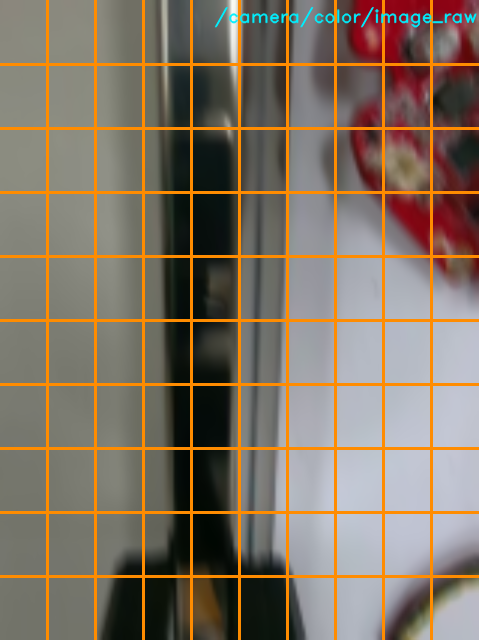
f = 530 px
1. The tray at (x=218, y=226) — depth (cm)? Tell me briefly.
Depth: 8.7 cm.
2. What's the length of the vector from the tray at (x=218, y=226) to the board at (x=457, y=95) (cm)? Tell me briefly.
I get 5.6 cm.
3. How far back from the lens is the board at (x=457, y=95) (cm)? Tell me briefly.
Roughly 10.3 cm.
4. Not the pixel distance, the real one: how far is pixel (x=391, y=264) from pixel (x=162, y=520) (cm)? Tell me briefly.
Roughly 8.5 cm in a straight line.
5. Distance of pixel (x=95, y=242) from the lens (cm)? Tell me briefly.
It's roughly 11.4 cm from the lens.
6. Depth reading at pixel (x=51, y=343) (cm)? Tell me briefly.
Somewhere near 12.0 cm.
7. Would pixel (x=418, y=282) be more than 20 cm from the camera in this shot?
no
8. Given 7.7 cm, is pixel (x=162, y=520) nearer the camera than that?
no
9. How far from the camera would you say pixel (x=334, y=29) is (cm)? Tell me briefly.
10.3 cm from the camera.
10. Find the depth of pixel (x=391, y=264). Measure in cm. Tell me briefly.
Around 11.7 cm.
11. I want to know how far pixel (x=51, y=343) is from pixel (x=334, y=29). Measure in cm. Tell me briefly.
I get 9.0 cm.
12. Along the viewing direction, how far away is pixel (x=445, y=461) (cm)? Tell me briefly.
Looks like 13.2 cm.
